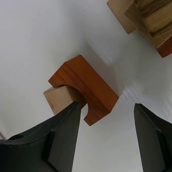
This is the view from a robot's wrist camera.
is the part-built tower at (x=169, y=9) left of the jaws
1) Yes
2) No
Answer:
2) No
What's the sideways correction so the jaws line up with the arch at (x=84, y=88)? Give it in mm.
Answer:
Left by 18 millimeters
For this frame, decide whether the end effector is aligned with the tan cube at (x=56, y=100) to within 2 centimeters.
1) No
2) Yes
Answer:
1) No
